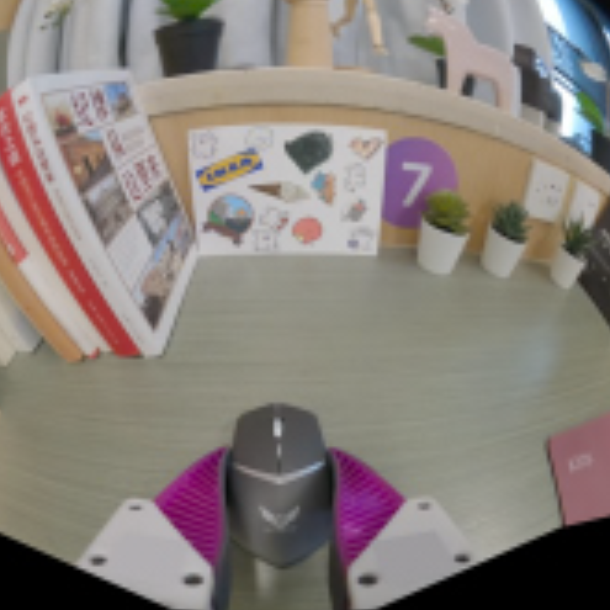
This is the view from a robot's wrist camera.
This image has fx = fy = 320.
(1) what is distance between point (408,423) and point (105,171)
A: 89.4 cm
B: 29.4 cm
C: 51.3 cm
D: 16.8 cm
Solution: B
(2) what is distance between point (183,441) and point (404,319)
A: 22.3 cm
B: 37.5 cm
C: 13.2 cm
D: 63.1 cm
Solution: A
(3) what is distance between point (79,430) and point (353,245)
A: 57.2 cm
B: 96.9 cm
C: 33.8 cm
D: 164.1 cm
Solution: C
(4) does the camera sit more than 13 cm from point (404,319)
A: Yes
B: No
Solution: A
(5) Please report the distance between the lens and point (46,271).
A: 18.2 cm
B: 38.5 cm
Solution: A
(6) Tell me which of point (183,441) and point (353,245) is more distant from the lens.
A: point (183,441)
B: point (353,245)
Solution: B
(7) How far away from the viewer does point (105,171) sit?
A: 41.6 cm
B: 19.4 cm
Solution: B
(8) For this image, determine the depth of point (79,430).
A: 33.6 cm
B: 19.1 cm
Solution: B
